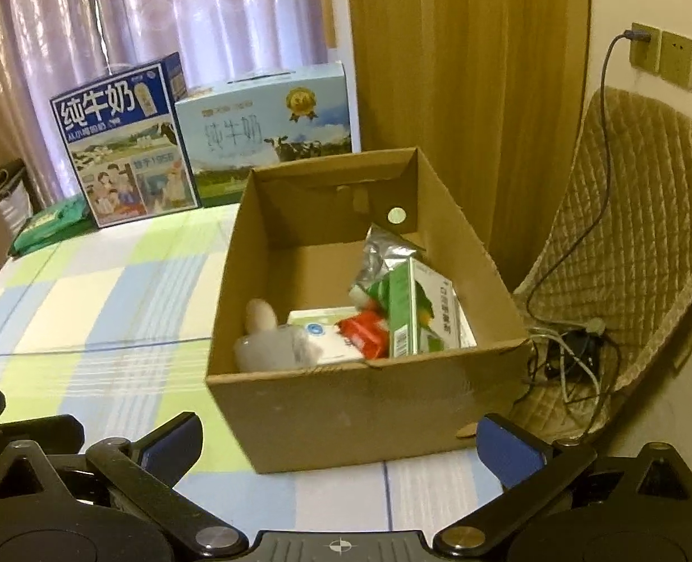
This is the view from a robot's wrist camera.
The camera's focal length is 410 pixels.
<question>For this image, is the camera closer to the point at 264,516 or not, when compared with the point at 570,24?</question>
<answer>yep</answer>
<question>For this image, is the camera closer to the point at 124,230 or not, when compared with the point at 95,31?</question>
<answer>yep</answer>
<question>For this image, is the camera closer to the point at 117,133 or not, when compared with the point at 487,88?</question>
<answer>yep</answer>
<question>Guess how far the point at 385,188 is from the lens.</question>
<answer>534 millimeters</answer>
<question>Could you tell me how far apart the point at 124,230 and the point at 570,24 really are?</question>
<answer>969 millimeters</answer>
